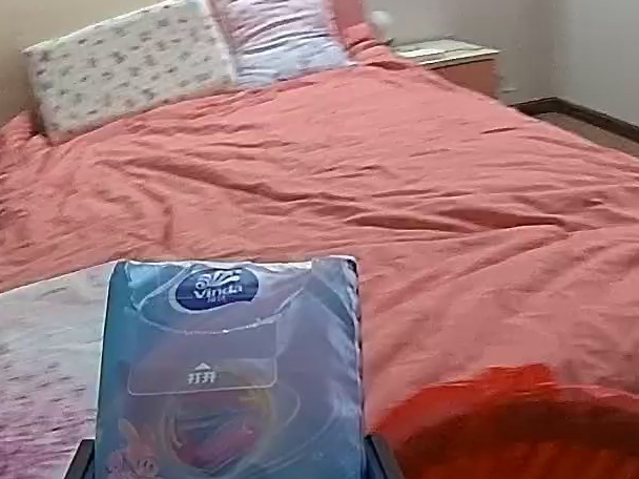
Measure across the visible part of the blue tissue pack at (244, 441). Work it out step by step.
True size ≈ 4.5 cm
Endpoints: (97, 444), (363, 439)
Size in the image = √((363 − 97)² + (444 − 439)²) = 266 px
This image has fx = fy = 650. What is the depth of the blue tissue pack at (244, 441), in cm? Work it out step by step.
Depth = focal length × true size ÷ size in the image = 650 × 4.5 ÷ 266 = 11.0 cm
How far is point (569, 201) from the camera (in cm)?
109.1
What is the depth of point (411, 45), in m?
2.555
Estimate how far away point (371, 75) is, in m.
2.065
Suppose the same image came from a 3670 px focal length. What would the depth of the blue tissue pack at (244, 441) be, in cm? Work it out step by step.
Depth = focal length × true size ÷ size in the image = 3670 × 4.5 ÷ 266 = 62.1 cm
